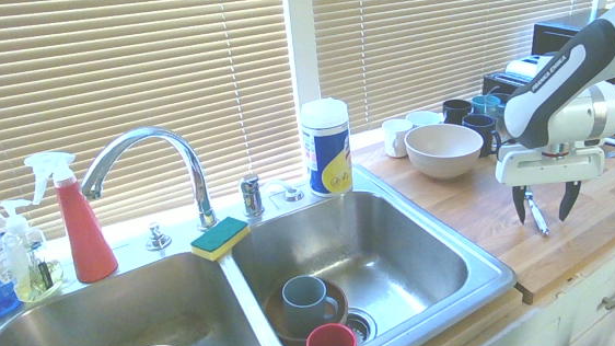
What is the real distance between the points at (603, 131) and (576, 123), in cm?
5.3
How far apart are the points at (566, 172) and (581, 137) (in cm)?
17.5
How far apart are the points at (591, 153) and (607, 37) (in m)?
0.37
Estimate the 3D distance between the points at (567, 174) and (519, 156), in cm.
10.7
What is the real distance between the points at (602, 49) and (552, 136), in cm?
18.0
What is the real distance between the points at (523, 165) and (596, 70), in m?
0.32
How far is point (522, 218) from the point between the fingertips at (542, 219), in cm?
4.9
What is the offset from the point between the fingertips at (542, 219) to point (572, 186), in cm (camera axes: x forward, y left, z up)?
-4.1, -4.1, 7.2
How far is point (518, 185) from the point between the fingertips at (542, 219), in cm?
11.0
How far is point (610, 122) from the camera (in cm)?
66.1
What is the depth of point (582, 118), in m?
0.66
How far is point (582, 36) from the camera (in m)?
0.54
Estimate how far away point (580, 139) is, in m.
0.68
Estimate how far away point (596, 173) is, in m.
0.83
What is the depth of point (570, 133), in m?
0.66
